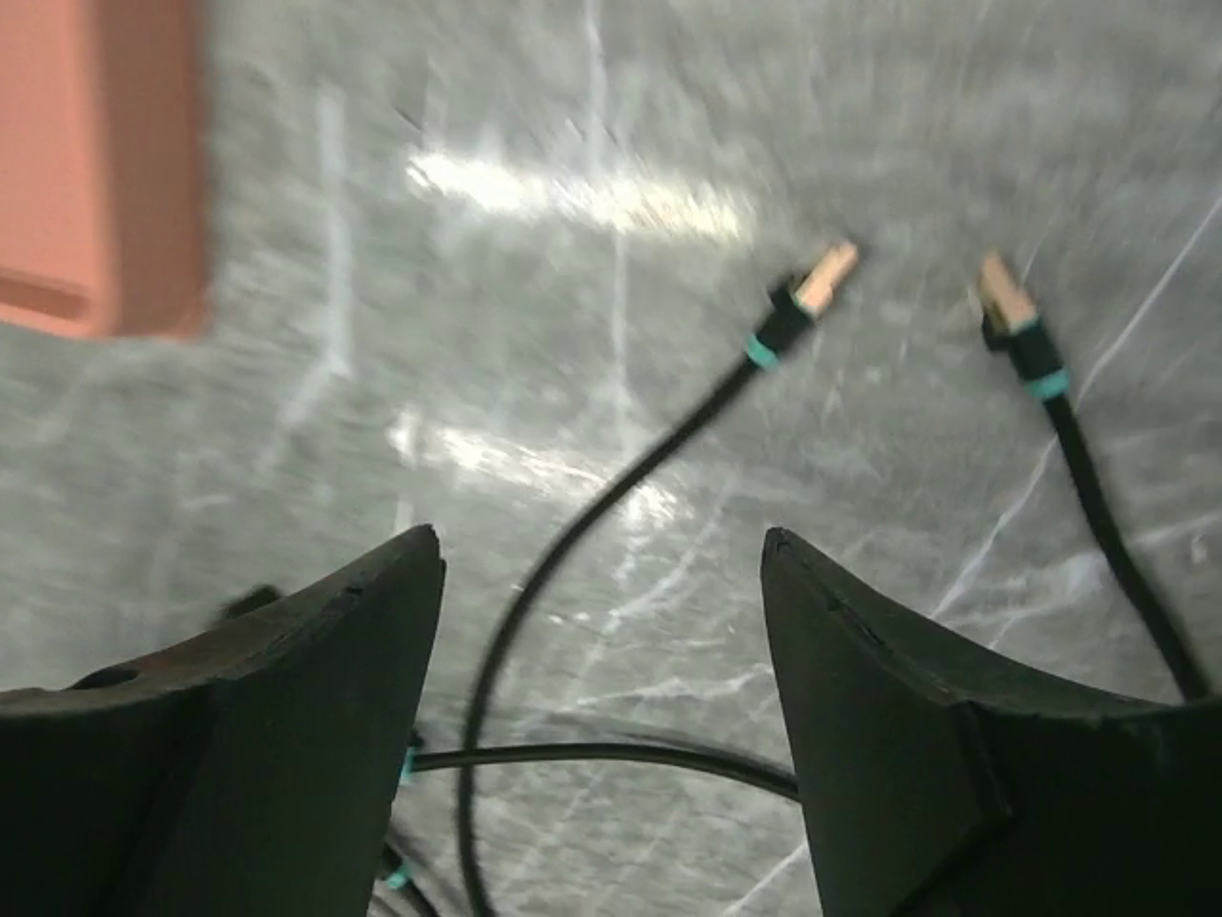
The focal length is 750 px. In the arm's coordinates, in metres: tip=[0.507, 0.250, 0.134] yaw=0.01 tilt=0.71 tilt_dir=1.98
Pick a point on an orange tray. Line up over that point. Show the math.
Orange tray: pixel (104, 258)
Spot straight below the gripper: (716, 438)
Gap right in the image: about -0.206 m
Gap up in the image: about 0.059 m
Image right, in the arm's axes = (cos(yaw), sin(yaw)) = (cos(0.01), sin(0.01)) = (1.000, 0.010)
Image up, in the arm's axes = (-sin(yaw), cos(yaw)) = (-0.010, 1.000)
Move = gap right * image right + gap up * image up = -0.206 * (1.000, 0.010) + 0.059 * (-0.010, 1.000) = (-0.207, 0.057) m
Target = tip + move = (0.507, 0.250) + (-0.207, 0.057) = (0.300, 0.307) m
Length of the move = sqrt((-0.207)^2 + 0.057^2) = 0.215 m
Already lined up (within 0.02 m)? 0.215 >= 0.02, so no
